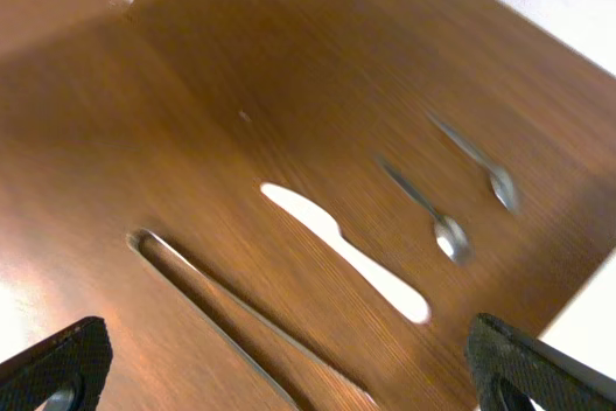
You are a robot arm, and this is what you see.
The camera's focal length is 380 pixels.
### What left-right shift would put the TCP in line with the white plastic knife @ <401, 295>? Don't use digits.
Right: four inches.

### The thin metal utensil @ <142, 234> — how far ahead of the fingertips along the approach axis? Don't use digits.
Eight inches.

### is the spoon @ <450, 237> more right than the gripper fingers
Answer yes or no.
Yes.

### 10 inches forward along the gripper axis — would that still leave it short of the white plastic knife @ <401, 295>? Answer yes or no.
No.

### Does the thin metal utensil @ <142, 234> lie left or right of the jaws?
Left.

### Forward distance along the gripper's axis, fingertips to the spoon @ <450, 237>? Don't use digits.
Nine inches.

